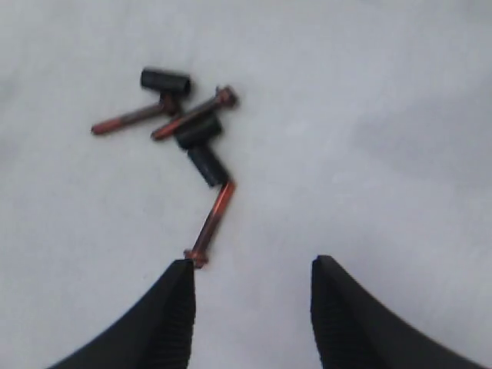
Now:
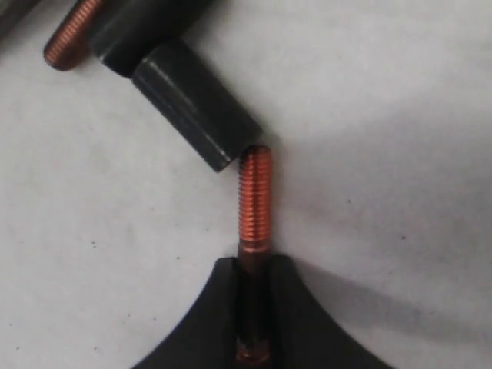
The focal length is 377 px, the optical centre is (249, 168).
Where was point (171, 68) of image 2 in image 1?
[204, 155]
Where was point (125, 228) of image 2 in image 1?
[165, 210]
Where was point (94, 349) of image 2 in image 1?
[135, 265]
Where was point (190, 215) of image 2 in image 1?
[194, 209]
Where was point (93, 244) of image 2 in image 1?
[149, 215]
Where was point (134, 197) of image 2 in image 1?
[173, 198]
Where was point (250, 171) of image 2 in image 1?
[223, 195]
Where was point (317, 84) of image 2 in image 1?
[250, 169]
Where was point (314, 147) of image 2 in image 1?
[246, 191]
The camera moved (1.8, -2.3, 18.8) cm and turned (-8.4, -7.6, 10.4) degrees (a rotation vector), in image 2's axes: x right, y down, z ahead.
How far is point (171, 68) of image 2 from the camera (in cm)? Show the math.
In image 1: (204, 155)
Lens distortion: small
Corrected for the turn = (204, 155) rotated by (8.4, 7.6, -10.4) degrees = (247, 103)
Shift in x = 247 − 171 = 76 px
Pixels from centre = 247 − 249 = -2 px
Depth = (focal length × move right − pixels from centre × move ahead) / shift = (377 × 1.8 − (-2) × 18.8) / 76 = (678.6 − (-37.6)) / 76 = 716.2 / 76 = 9.4 cm
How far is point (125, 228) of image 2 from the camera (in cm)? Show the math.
In image 1: (165, 210)
Lens distortion: small
Corrected for the turn = (165, 210) rotated by (8.4, 7.6, -10.4) degrees = (220, 164)
Shift in x = 220 − 125 = 95 px
Pixels from centre = 220 − 249 = -29 px
Depth = (focal length × move right − pixels from centre × move ahead) / shift = (377 × 1.8 − (-29) × 18.8) / 95 = (678.6 − (-545.2)) / 95 = 1223.8 / 95 = 12.9 cm
